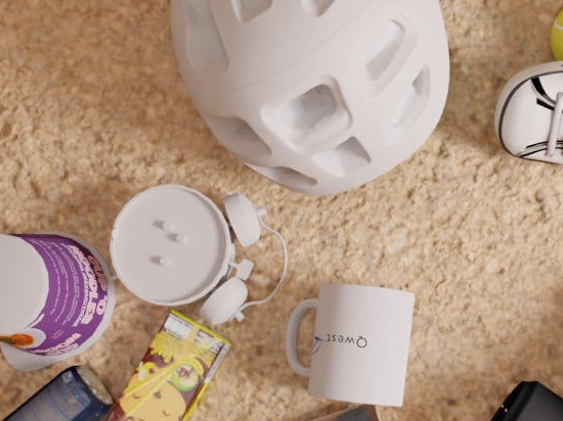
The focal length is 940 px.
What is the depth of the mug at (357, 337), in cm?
82.3
